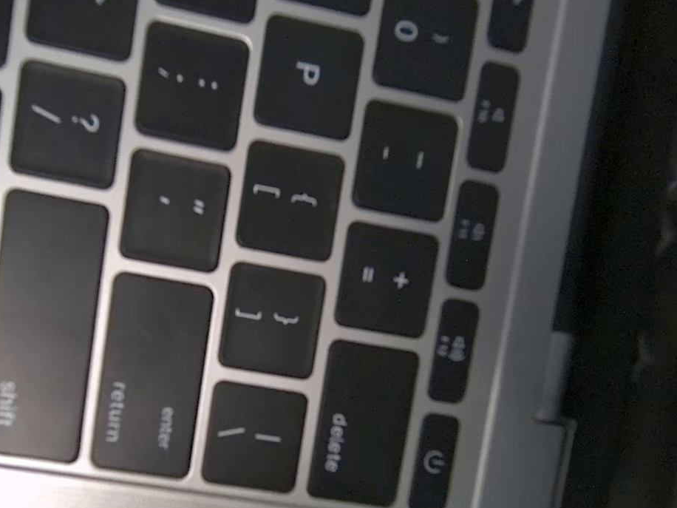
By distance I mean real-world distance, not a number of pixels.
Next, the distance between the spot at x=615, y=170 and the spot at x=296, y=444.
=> 7.2 cm
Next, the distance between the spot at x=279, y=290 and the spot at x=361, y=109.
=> 3.1 cm
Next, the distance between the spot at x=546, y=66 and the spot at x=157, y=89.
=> 6.6 cm
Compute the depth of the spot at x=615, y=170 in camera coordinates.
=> 10.2 cm
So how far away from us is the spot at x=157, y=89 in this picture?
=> 8.0 cm
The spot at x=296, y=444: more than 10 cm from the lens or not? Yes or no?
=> No
